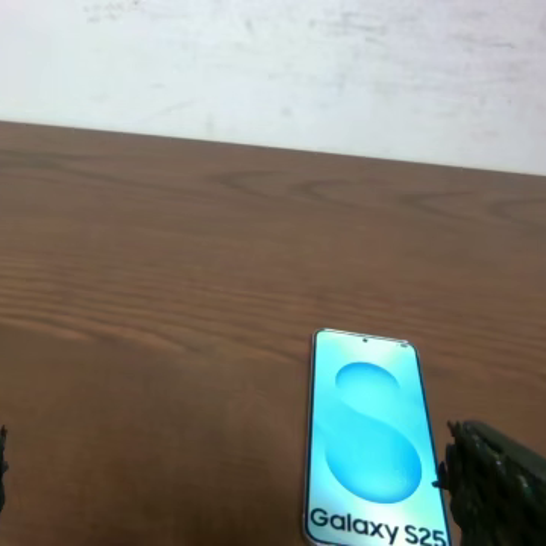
[INFO] gripper-frame in-plane TCP move to the phone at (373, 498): 7.5 cm to the right and 13.5 cm down
[INFO] forward distance from fingertips along the gripper's pointing direction to the phone: 9.9 cm
